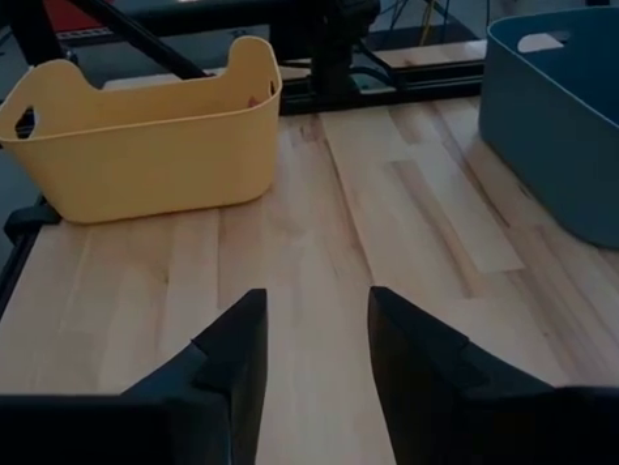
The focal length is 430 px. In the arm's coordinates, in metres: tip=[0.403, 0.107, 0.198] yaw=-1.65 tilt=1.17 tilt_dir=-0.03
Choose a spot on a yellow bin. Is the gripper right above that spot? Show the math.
Yellow bin: pixel (149, 150)
Where the gripper would land: below the picture
Offset right in the picture ≈ -0.132 m
Offset up in the picture ≈ 0.263 m
Picture right, in the arm's axes = (cos(yaw), sin(yaw)) = (cos(-1.65), sin(-1.65)) = (-0.079, -0.997)
Picture up, in the arm's axes = (-sin(yaw), cos(yaw)) = (0.997, -0.079)
Move = offset right × picture right + offset up × picture up = -0.132 × (-0.079, -0.997) + 0.263 × (0.997, -0.079) = (0.273, 0.111) m
New position = tip + move = (0.403, 0.107) + (0.273, 0.111) = (0.676, 0.218) m
Length of the move = √(0.273² + 0.111²) = 0.295 m
Lined up (within 0.02 m)? 0.295 ≥ 0.02, so no
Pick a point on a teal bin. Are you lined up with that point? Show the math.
Teal bin: pixel (581, 116)
Where the gripper would land: below the picture
Offset right in the picture ≈ 0.230 m
Offset up in the picture ≈ 0.244 m
Picture right, in the arm's axes = (cos(yaw), sin(yaw)) = (cos(-1.65), sin(-1.65)) = (-0.079, -0.997)
Picture up, in the arm's axes = (-sin(yaw), cos(yaw)) = (0.997, -0.079)
Move = offset right × picture right + offset up × picture up = 0.230 × (-0.079, -0.997) + 0.244 × (0.997, -0.079) = (0.225, -0.249) m
New position = tip + move = (0.403, 0.107) + (0.225, -0.249) = (0.628, -0.142) m
Length of the move = √(0.225² + (-0.249)²) = 0.336 m
Lined up (within 0.02 m)? 0.336 ≥ 0.02, so no
